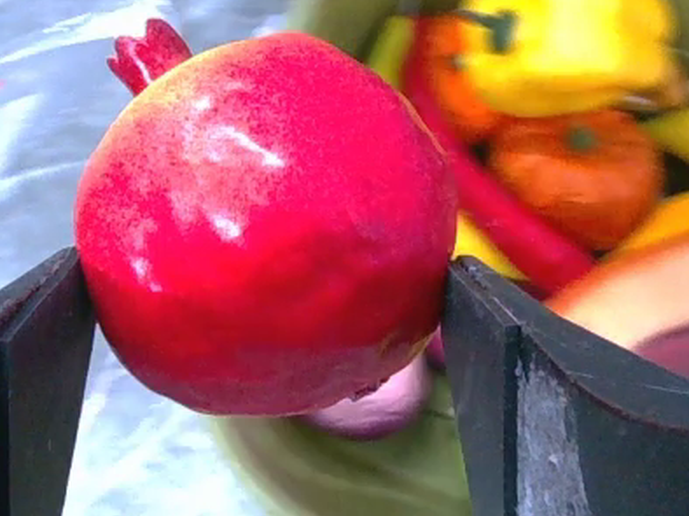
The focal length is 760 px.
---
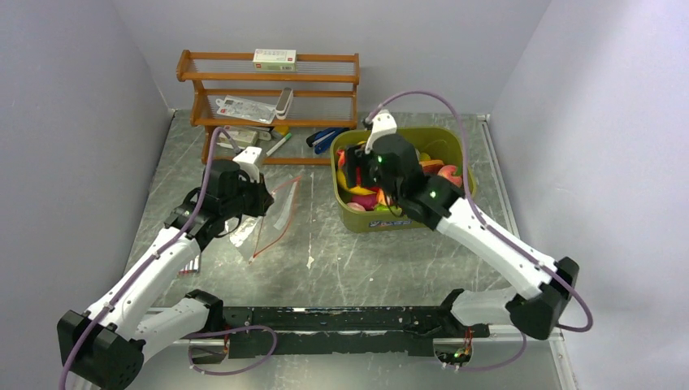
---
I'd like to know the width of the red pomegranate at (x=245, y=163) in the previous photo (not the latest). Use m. 0.066
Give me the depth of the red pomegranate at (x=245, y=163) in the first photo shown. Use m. 0.119
